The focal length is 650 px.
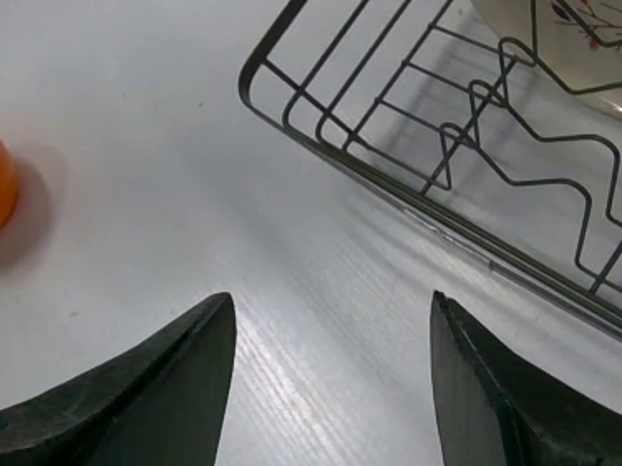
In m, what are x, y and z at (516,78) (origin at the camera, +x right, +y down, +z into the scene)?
(0.128, -0.096, 0.397)

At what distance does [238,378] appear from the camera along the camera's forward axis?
16.29 inches

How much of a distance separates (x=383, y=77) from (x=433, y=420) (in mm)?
226

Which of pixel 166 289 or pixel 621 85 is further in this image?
pixel 166 289

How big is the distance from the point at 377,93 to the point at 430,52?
0.147ft

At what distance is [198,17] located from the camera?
1.734 feet

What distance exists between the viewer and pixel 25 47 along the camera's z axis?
60.4 cm

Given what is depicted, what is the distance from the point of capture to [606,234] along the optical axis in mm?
348

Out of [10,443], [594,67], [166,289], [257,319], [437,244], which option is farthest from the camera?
[166,289]

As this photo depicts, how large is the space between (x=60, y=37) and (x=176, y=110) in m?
0.165

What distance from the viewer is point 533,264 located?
0.358 metres

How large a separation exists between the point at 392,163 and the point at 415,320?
0.104 m

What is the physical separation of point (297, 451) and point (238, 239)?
0.145 metres

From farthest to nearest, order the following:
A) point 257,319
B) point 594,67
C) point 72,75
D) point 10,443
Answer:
point 72,75, point 257,319, point 594,67, point 10,443

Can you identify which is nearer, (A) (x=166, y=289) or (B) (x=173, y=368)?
(B) (x=173, y=368)

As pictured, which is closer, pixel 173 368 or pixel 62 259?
pixel 173 368

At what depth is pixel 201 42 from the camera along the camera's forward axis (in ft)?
1.701

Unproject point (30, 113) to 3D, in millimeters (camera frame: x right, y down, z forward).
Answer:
(-239, -102, 572)

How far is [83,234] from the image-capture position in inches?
19.81

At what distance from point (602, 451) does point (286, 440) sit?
345mm

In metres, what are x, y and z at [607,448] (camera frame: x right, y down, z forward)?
(0.030, 0.022, 0.064)

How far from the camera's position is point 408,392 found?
368mm

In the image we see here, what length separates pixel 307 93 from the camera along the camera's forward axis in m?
0.437
